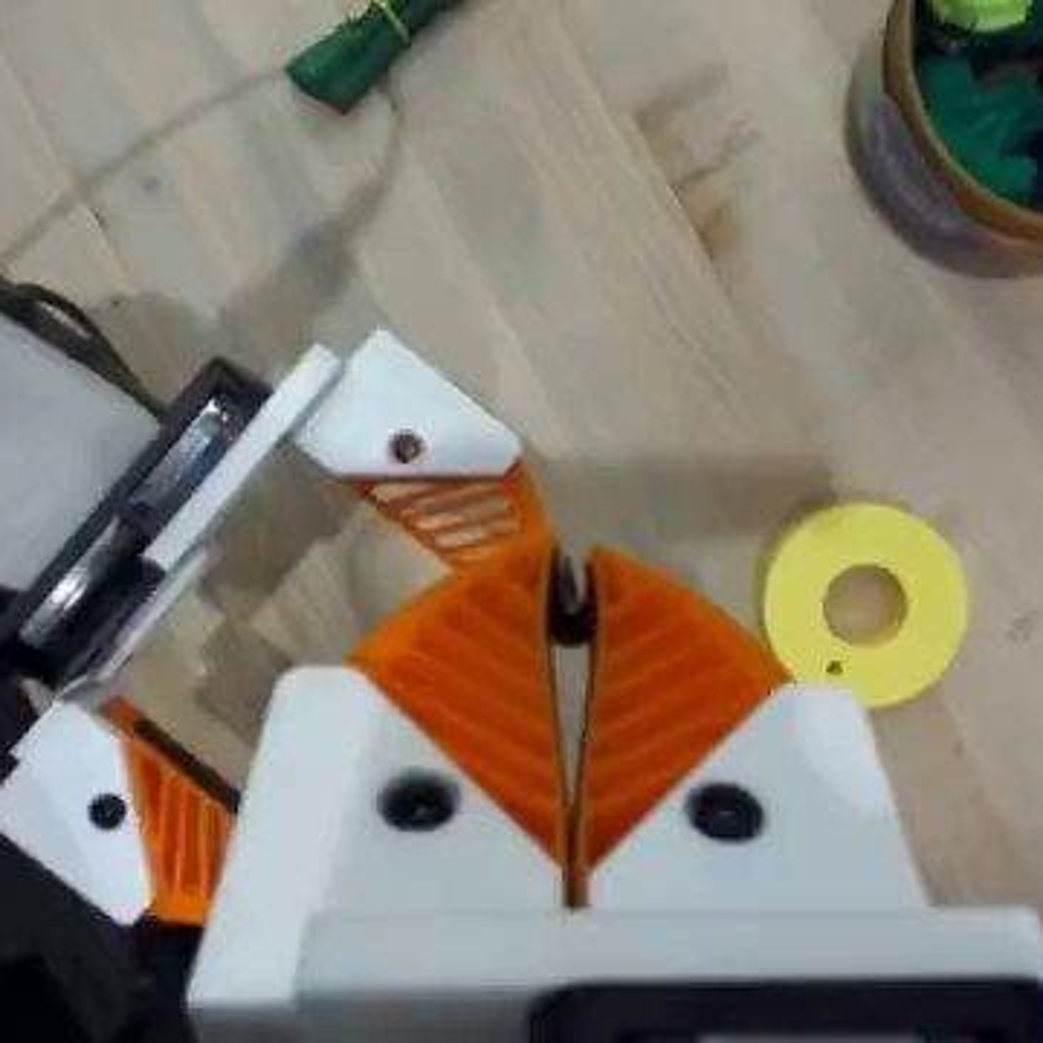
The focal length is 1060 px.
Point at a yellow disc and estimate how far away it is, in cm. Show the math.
Pixel: (859, 534)
Edges: (768, 563), (960, 638)
Span in the image = √((960 - 768)² + (638 - 563)²) = 206 px
Actual span ≈ 8.9 cm
Distance from the camera = focal length · actual span / span in the image = 1060 · 8.9 / 206 = 45.8 cm
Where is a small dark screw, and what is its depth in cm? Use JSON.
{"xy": [105, 809], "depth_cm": 29.5}
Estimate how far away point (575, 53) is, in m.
0.46
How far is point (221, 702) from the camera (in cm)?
47.4
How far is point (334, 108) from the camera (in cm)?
45.9
